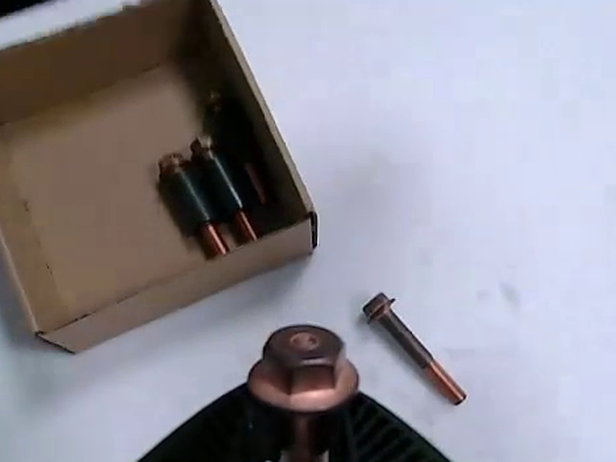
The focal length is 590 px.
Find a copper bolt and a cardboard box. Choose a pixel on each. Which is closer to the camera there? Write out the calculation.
Copper bolt: at (378, 311), depth ≈ 33.2 cm
Cardboard box: at (66, 120), depth ≈ 37.0 cm
Compare the depths: 33.2 < 37.0
Answer: copper bolt
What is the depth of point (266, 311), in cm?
34.4
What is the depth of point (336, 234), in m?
0.357
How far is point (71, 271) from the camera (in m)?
0.346
